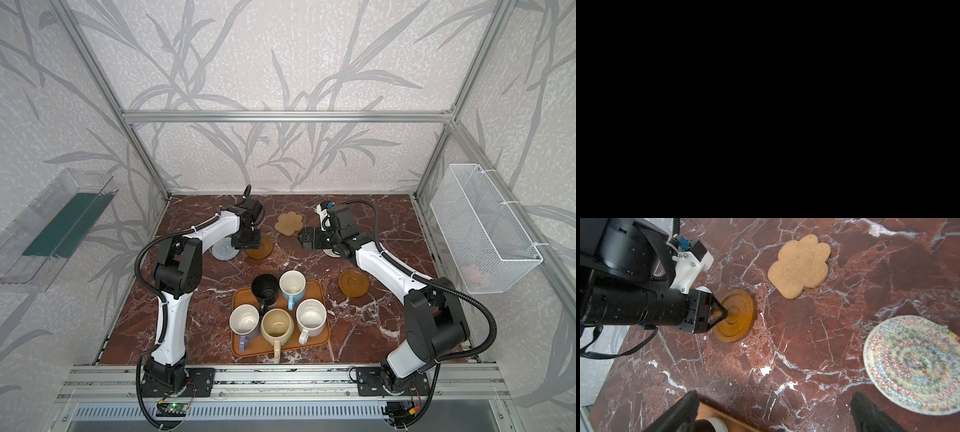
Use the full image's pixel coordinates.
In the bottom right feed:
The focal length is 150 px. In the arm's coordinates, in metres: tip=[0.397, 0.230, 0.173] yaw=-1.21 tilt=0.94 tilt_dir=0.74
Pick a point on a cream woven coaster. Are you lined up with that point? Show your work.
Cream woven coaster: pixel (922, 364)
Spot straight below the gripper: (819, 384)
Gap right in the picture ~ 0.123 m
Gap up in the picture ~ 0.023 m
Picture right, in the arm's axes = (cos(yaw), sin(yaw)) = (cos(-1.21), sin(-1.21)) = (0.353, -0.936)
Picture up, in the arm's axes = (-sin(yaw), cos(yaw)) = (0.936, 0.353)
Move = gap right * picture right + gap up * picture up = 0.123 * (0.353, -0.936) + 0.023 * (0.936, 0.353) = (0.065, -0.107) m
Goal = tip + move = (0.397, 0.230) + (0.065, -0.107) = (0.462, 0.123) m
Distance to move = sqrt(0.065**2 + (-0.107)**2) = 0.125 m
Lined up (within 0.02 m)? 0.125 >= 0.02, so no
